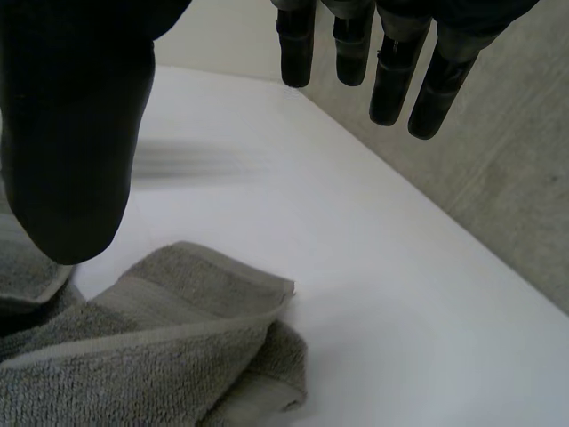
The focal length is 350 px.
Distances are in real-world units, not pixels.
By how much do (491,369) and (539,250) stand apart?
0.853ft

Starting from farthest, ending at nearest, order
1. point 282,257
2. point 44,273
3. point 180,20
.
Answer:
1. point 180,20
2. point 282,257
3. point 44,273

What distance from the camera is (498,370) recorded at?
398mm

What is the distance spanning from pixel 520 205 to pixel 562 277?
122 mm

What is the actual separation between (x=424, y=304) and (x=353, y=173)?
0.967 ft

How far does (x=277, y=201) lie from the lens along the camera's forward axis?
0.502 m

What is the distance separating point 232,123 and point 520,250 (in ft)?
1.787

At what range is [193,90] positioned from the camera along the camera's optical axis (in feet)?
2.353

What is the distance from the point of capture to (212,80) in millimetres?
792

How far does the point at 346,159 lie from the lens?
70.3 cm

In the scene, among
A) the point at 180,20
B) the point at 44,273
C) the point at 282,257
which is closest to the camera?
the point at 44,273

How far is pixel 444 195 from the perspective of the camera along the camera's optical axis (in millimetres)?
665

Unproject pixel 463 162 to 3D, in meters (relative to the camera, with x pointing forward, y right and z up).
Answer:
(0.632, 0.330, 0.088)

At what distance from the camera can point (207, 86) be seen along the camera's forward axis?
755mm

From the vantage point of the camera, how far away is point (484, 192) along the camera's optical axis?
608mm

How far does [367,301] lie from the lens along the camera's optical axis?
0.412 metres

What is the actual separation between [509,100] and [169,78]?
0.630 meters

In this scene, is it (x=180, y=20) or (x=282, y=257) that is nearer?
(x=282, y=257)

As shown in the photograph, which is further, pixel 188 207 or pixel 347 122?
pixel 347 122

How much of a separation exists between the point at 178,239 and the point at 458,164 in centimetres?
52.1

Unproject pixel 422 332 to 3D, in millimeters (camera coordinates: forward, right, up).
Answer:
(403, 164, -141)

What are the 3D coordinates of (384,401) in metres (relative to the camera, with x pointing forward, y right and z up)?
(0.327, 0.097, -0.180)

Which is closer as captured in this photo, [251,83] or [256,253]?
[256,253]
